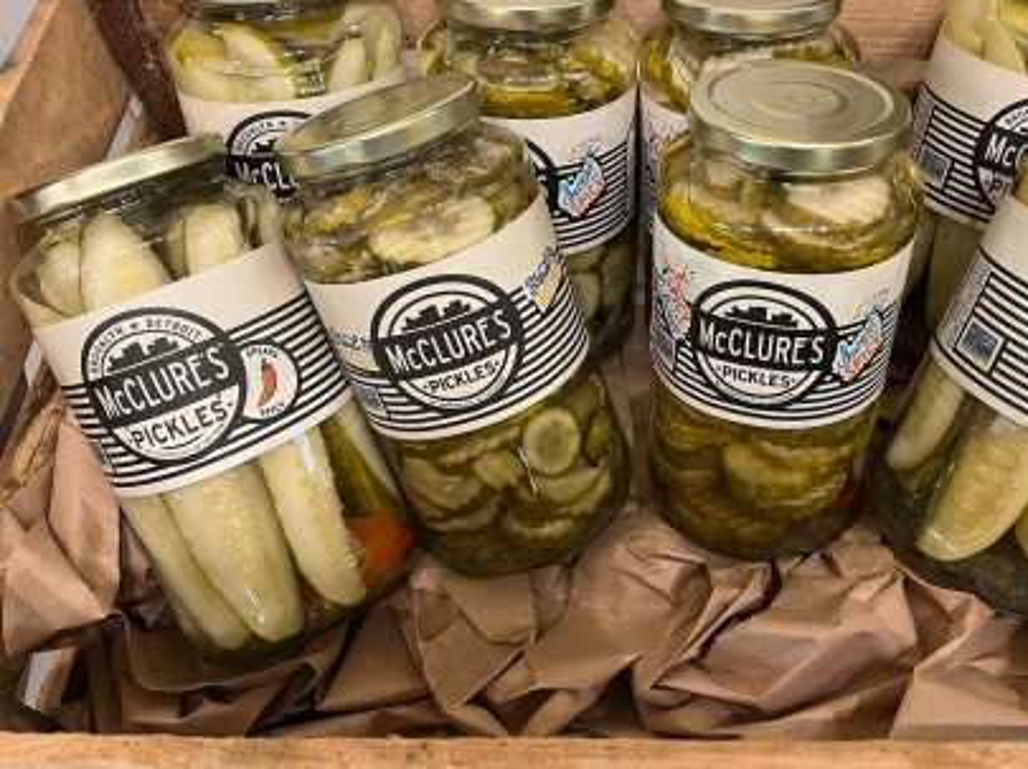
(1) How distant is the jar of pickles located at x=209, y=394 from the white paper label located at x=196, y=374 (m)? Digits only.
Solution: 0.008
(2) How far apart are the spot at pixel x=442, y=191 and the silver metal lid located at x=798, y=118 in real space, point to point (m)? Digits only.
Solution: 0.118
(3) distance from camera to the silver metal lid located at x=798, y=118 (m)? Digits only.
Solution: 0.469
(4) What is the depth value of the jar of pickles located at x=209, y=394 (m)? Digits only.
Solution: 0.486
